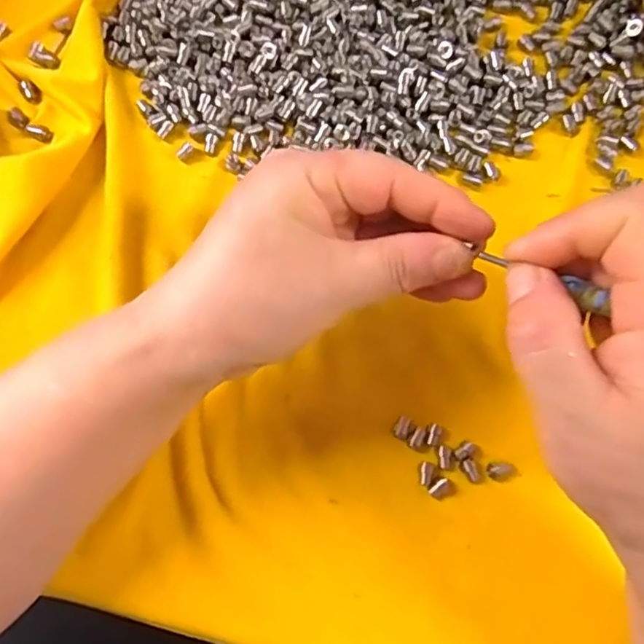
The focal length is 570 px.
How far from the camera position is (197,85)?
307mm

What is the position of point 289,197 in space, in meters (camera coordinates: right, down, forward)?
(-0.011, -0.041, 0.190)

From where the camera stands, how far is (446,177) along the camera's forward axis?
11.68 inches

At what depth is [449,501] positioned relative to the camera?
25.8 cm

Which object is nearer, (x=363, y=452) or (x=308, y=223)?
(x=308, y=223)

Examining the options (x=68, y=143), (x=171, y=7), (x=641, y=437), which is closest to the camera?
(x=641, y=437)

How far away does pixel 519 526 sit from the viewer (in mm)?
253

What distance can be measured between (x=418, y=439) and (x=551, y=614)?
90 mm

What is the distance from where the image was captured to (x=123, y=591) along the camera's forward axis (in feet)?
0.83

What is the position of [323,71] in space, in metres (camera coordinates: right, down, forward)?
(0.001, -0.132, 0.303)

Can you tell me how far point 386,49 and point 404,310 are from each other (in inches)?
5.54

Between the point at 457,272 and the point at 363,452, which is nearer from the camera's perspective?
the point at 457,272

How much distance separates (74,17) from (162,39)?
0.05 metres

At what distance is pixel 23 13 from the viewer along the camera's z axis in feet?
1.06

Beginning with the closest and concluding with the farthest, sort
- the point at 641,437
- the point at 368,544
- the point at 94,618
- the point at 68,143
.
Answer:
the point at 641,437 → the point at 368,544 → the point at 68,143 → the point at 94,618

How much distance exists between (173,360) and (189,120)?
0.16 metres

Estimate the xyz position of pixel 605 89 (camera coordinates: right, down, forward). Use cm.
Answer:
(15.1, -12.4, 30.6)

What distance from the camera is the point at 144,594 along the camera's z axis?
25.4cm

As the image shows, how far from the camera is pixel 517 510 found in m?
0.25

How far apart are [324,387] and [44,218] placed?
16.4 cm

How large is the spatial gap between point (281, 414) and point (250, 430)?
0.64 inches

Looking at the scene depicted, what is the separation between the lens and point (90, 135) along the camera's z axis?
29.5 cm

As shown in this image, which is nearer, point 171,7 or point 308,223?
point 308,223
